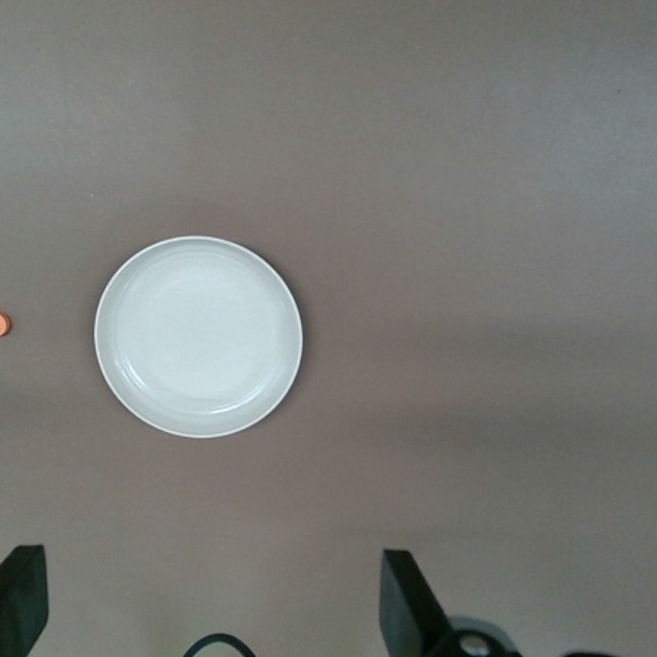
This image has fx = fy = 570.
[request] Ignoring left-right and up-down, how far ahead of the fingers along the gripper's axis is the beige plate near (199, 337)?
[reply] 40.6 cm
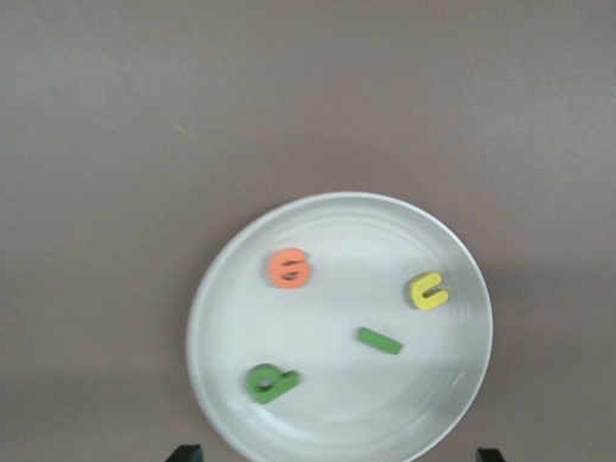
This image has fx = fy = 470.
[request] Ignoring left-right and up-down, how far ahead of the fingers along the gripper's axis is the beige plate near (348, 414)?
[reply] 16.9 cm
